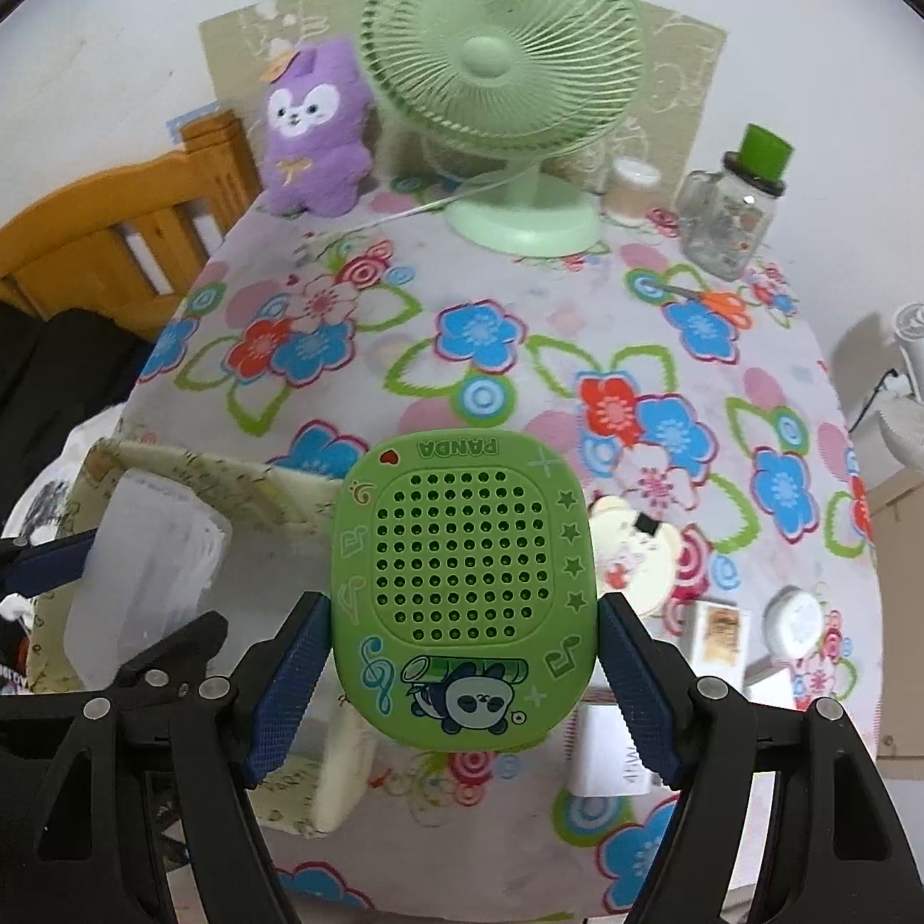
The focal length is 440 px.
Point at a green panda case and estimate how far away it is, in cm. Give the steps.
Position in the image: (464, 583)
Endpoints: (330, 591), (595, 591)
Apparent size = 595 - 330 = 265 px
True size ~ 7.2 cm
Depth = focal length * true size / apparent size = 440 * 7.2 / 265 = 12.0 cm
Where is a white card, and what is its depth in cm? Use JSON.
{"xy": [610, 757], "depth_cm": 19.8}
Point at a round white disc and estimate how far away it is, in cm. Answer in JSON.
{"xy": [795, 620], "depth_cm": 23.1}
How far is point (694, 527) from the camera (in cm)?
27.6
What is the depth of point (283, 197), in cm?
39.1
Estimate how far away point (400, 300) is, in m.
0.36
